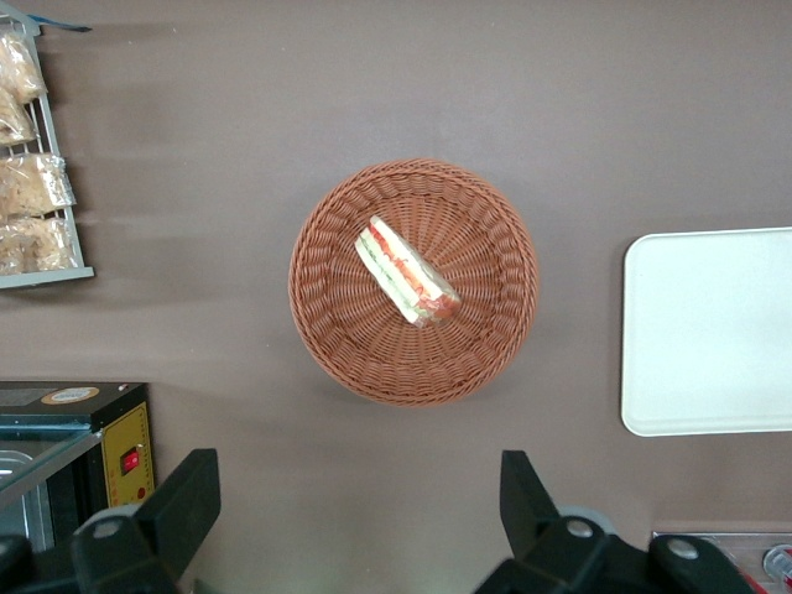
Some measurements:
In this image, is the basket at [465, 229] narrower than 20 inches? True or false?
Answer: true
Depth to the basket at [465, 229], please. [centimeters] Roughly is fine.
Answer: 59 centimeters
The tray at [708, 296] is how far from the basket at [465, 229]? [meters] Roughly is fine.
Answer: 0.32 meters
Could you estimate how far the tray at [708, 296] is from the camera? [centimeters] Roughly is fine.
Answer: 61 centimeters
